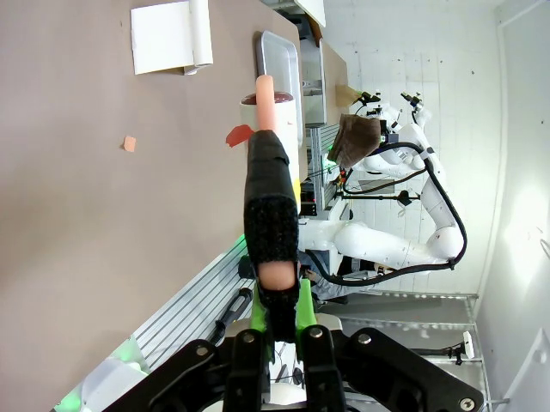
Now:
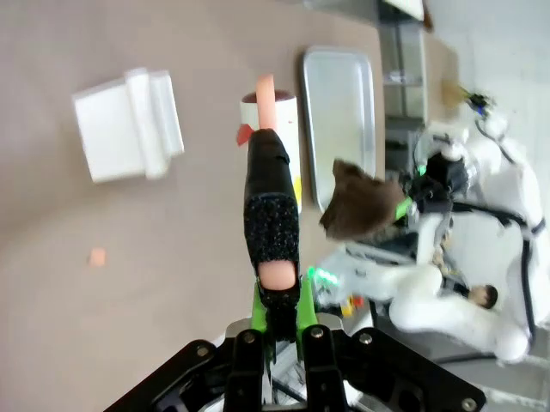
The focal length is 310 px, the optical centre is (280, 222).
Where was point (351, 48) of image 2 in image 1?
[283, 38]
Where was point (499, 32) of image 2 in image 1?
[386, 43]
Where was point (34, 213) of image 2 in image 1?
[88, 84]
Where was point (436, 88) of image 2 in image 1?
[332, 92]
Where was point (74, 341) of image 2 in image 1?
[97, 233]
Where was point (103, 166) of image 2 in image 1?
[151, 61]
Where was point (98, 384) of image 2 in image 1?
[114, 299]
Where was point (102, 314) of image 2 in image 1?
[126, 206]
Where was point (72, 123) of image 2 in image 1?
[128, 24]
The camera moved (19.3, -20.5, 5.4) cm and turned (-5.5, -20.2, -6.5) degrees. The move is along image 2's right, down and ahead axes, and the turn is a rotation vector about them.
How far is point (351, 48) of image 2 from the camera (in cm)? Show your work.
Same point in image 1: (283, 38)
Lens distortion: too large to triangulate
Estimated depth ≈ 71.2 cm
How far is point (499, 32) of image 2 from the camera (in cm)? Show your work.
Same point in image 1: (386, 43)
Lens distortion: too large to triangulate
Estimated depth ≈ 238.1 cm
